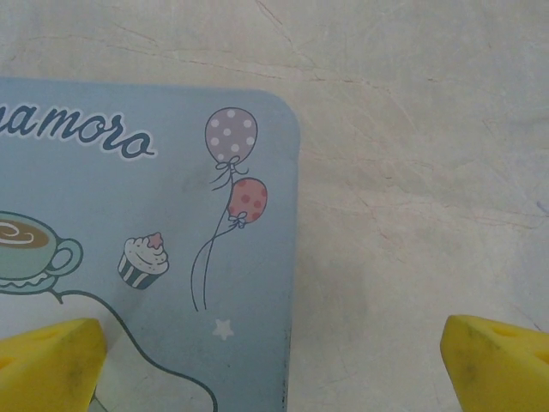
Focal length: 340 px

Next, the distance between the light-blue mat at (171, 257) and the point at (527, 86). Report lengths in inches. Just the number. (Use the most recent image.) 7.9
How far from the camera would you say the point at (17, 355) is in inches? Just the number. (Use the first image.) 2.7
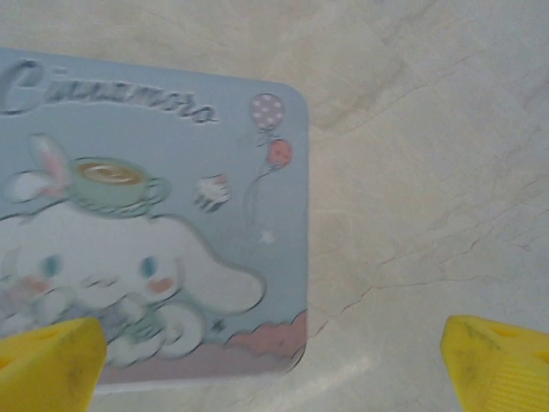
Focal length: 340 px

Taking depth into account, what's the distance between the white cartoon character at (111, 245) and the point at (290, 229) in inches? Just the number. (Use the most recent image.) 2.9
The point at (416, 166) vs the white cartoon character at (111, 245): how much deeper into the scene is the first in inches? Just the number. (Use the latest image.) 4.9
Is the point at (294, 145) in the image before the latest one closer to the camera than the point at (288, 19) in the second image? Yes
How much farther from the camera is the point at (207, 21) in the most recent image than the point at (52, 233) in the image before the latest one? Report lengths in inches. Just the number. 5.1
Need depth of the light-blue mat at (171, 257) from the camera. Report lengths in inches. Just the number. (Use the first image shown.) 3.7
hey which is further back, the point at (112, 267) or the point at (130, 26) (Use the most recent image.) point at (130, 26)
